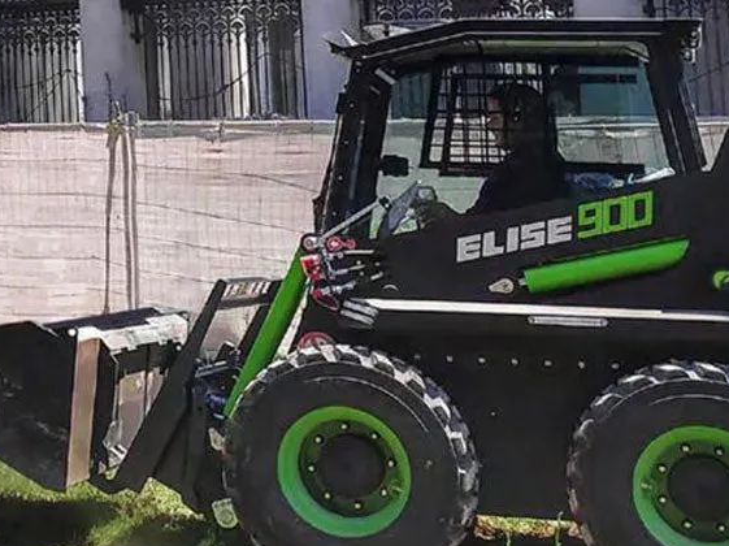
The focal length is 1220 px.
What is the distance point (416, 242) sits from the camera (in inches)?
213

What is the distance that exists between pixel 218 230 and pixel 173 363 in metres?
4.40

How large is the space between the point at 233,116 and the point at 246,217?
852 centimetres

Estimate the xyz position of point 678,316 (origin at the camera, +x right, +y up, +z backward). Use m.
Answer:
(1.30, -0.18, -4.99)

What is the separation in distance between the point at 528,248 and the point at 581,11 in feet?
33.6

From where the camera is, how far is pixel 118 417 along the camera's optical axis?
6.15 m

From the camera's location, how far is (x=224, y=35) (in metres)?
18.0

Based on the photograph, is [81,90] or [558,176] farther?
[81,90]

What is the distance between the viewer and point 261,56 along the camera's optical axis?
58.6 ft

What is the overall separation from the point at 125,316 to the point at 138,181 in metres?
4.33

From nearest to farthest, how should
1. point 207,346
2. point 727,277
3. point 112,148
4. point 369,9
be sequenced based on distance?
point 727,277, point 207,346, point 112,148, point 369,9

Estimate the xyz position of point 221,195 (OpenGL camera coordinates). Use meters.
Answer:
(-1.22, 0.66, -10.51)

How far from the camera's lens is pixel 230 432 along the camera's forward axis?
544 centimetres

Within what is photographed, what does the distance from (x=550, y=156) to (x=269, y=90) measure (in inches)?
552

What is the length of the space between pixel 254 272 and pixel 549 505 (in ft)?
17.4

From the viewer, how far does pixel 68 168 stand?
37.6 feet

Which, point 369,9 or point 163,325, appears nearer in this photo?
point 163,325

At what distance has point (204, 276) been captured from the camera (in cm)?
1064

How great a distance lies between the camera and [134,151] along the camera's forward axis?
1096 centimetres

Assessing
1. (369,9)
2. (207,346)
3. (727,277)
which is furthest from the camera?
(369,9)

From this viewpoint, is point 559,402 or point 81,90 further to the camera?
point 81,90

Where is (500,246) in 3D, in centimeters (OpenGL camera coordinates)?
(59, 12, -528)

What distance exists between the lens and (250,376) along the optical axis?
5.77 m
